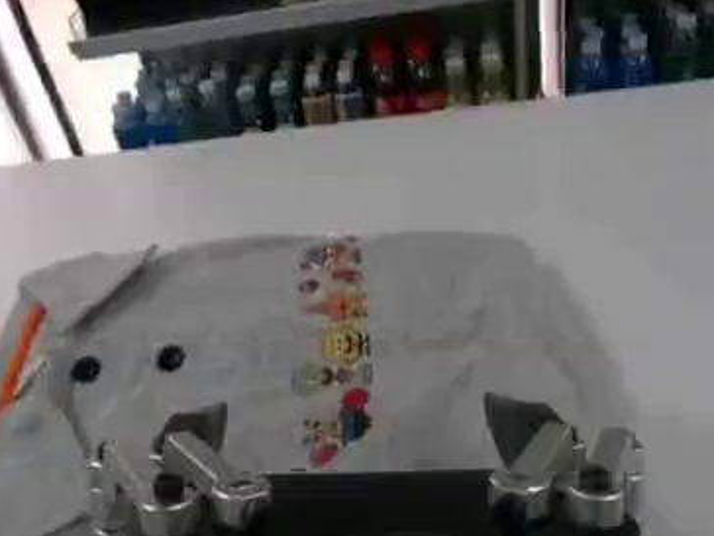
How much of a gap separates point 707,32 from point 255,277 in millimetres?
1139

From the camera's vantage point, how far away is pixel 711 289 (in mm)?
347

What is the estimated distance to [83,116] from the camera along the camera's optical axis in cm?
205.1

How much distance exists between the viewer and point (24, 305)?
41.0 centimetres

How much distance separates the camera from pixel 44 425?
1.031 ft

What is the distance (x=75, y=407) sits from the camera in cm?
32.3

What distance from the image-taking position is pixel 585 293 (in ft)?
1.155

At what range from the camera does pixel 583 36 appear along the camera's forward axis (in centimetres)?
110.2

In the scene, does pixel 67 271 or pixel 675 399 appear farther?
pixel 67 271

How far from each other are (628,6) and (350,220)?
0.945 m

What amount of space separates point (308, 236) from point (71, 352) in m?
0.166

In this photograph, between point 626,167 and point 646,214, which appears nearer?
point 646,214

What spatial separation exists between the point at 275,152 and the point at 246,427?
0.322 metres

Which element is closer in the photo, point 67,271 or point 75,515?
point 75,515

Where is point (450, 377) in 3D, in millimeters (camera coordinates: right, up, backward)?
(45, -53, -310)

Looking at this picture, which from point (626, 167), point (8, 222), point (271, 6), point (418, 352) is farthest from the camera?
point (271, 6)

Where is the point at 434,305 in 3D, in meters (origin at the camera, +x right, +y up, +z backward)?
(0.043, -0.021, -0.359)

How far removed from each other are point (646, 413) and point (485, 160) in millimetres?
267

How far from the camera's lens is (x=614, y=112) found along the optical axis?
1.789ft

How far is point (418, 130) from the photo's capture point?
1.849 feet

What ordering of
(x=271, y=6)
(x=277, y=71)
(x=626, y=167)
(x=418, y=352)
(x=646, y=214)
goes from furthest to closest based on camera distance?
1. (x=277, y=71)
2. (x=271, y=6)
3. (x=626, y=167)
4. (x=646, y=214)
5. (x=418, y=352)

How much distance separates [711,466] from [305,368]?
0.185 meters

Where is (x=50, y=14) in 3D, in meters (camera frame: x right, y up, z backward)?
(-0.914, 0.751, -1.879)
